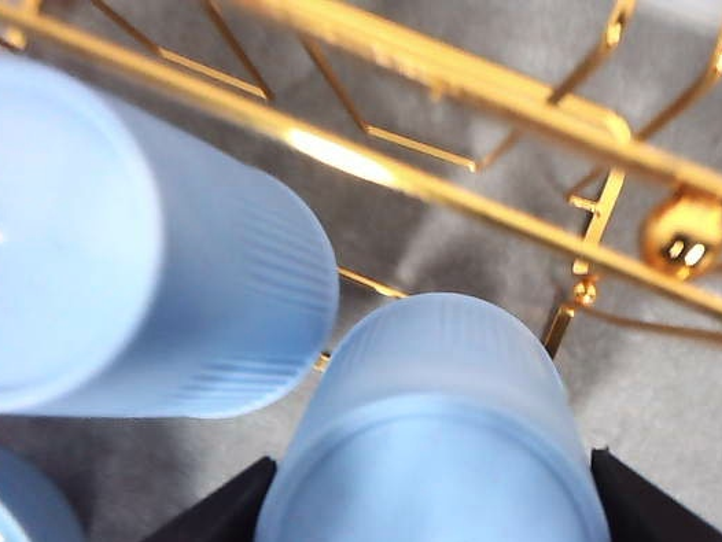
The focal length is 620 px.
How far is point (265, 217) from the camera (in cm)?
14.8
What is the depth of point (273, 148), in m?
0.236
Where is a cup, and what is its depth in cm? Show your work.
Pixel: (434, 522)
Opposite edges: (277, 476), (589, 476)
Span in pixels = 589 - 277 = 312 px
Real span: about 4.6 cm
Depth = focal length * real span / span in pixels = 620 * 4.6 / 312 = 9.1 cm
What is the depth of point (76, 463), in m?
0.253
